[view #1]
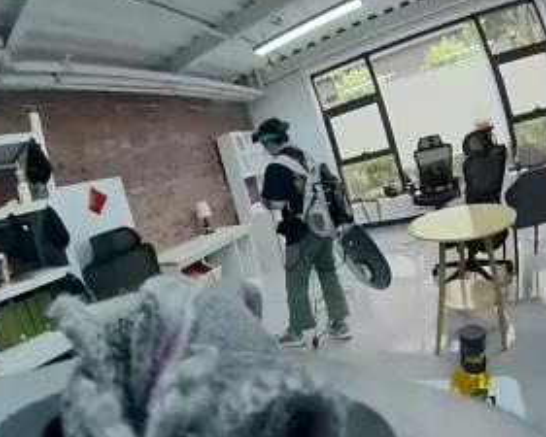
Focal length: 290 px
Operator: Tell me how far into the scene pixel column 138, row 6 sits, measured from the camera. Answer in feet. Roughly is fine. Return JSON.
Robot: {"value_ft": 7}
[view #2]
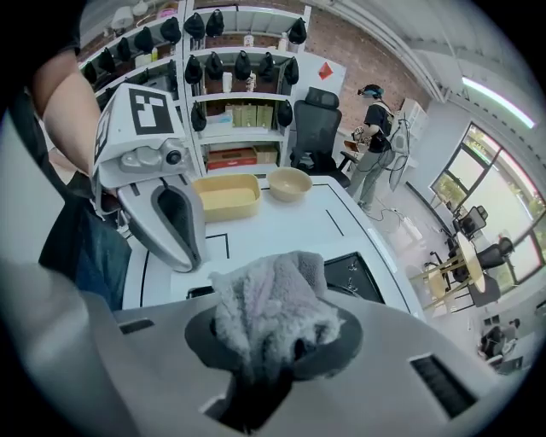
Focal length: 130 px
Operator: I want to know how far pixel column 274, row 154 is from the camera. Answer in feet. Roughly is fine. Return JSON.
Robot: {"value_ft": 6}
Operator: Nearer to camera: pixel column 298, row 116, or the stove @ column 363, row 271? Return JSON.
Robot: {"value": "stove @ column 363, row 271"}
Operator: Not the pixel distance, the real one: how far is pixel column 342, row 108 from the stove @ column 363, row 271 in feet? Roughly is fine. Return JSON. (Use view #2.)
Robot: {"value_ft": 9}
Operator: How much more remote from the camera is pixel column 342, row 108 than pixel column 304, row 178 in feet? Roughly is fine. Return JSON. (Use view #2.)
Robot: {"value_ft": 4}
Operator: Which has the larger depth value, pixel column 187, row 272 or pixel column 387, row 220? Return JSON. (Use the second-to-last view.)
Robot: {"value": "pixel column 387, row 220"}
